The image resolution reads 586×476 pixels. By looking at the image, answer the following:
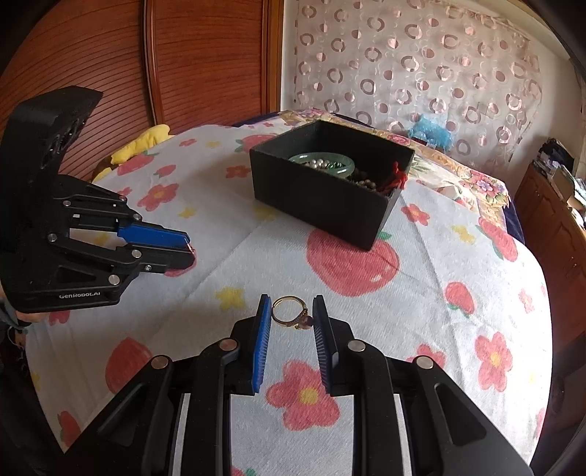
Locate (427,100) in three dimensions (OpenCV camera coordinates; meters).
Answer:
(1.122, -1.214, 1.325)

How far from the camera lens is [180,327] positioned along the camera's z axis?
5.26 inches

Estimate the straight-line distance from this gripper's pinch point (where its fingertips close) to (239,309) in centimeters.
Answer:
4.1

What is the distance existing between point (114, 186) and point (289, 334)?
0.335m

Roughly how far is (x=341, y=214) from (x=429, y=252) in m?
0.096

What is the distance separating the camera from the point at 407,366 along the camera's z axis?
0.069 m

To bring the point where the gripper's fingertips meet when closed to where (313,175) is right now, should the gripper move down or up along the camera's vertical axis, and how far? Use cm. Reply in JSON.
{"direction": "up", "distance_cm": 9.0}

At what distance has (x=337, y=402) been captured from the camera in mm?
105

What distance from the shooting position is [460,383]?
10.2 centimetres

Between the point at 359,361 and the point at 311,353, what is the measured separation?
62 mm

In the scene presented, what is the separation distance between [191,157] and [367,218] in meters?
0.279

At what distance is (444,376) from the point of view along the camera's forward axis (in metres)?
0.055

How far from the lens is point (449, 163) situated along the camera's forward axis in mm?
955

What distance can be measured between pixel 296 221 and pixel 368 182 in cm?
8.4

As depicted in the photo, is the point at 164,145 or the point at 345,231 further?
the point at 164,145

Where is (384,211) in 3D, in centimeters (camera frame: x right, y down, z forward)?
(6.5, -2.5, 14.8)

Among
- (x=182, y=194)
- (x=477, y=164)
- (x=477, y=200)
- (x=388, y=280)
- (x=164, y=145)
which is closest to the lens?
(x=388, y=280)

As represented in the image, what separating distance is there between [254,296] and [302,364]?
0.187 ft

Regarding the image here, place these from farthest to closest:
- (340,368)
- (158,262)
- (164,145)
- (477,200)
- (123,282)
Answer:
(477,200) > (164,145) > (158,262) > (123,282) > (340,368)

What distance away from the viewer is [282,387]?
4.42 inches

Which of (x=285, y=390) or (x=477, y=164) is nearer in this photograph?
(x=285, y=390)

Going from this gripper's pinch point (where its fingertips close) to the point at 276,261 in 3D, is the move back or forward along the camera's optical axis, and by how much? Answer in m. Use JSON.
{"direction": "forward", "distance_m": 0.045}

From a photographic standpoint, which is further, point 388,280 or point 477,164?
point 477,164

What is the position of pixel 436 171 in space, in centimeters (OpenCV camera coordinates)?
(71.0, -37.0, 90.1)

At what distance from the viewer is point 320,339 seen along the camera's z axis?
3.57 inches

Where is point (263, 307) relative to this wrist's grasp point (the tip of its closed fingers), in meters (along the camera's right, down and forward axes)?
(-0.015, -0.006, -0.020)

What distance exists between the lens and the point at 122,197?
14.4cm
